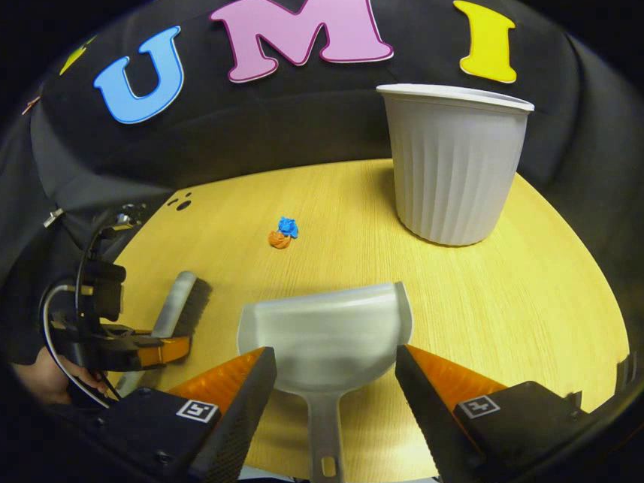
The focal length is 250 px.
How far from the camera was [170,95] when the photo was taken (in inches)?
16.24

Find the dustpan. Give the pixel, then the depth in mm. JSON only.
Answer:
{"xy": [326, 332], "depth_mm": 270}

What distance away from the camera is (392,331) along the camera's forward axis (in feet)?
0.826

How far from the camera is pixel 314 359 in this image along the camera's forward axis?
24.4cm

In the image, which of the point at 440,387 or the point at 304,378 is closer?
the point at 440,387

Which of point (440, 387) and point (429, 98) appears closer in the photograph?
point (440, 387)

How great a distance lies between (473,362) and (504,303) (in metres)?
0.106

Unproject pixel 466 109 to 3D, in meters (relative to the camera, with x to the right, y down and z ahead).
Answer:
(0.153, -0.165, 0.188)

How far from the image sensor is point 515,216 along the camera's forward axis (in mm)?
368

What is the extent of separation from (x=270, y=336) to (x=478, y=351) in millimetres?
257

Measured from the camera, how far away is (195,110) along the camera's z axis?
48.1cm

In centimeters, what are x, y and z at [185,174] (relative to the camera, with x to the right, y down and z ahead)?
(-43.8, -24.4, 65.2)

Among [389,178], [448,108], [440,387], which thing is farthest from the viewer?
[389,178]

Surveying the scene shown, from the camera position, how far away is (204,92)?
0.441 meters

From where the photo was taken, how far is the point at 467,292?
0.898ft

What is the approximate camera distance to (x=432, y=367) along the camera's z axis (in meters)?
0.104

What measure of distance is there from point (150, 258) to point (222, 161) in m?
0.369

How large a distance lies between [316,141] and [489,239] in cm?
48.7
